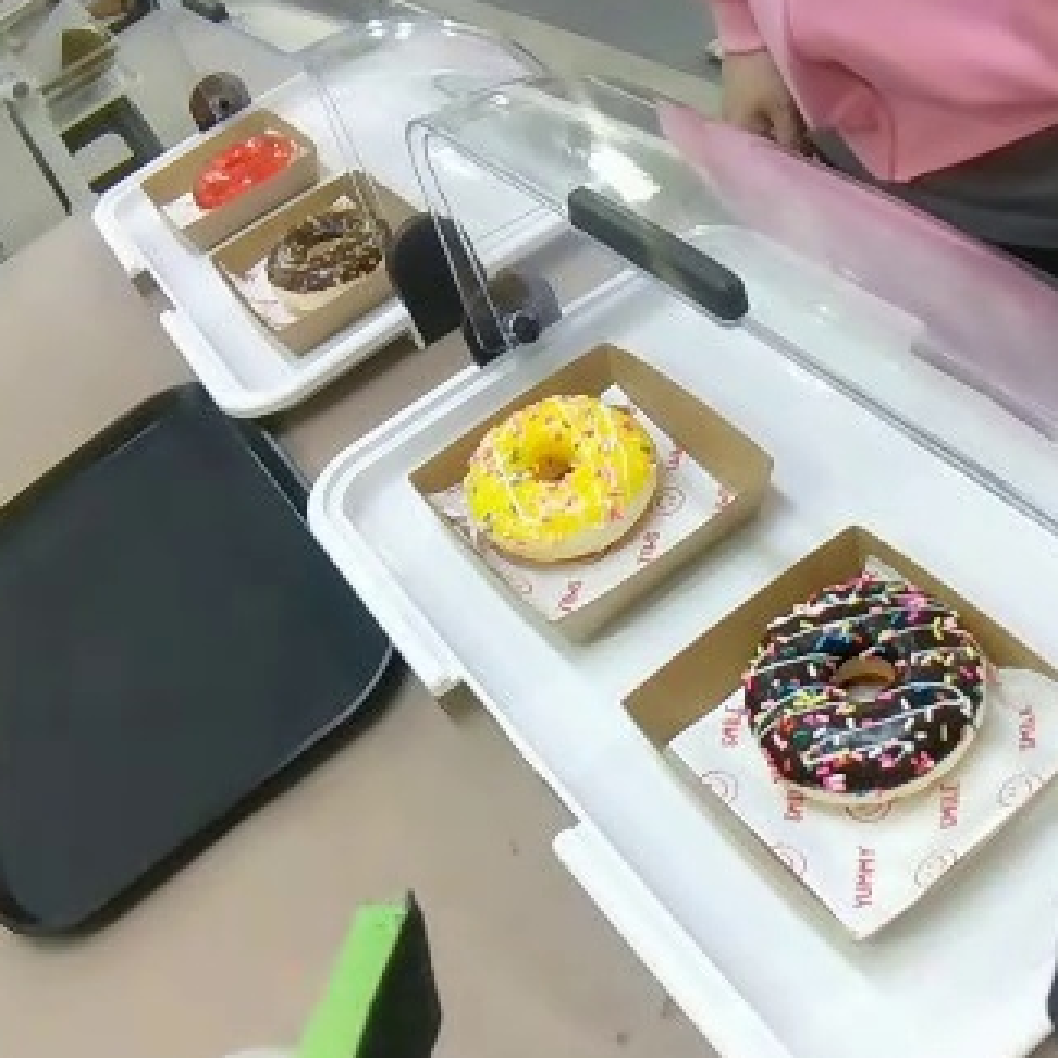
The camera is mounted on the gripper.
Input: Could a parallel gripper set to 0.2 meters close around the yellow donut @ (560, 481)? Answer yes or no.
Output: Yes.
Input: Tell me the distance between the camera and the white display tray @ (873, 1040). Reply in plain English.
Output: About 0.384 meters from the camera.
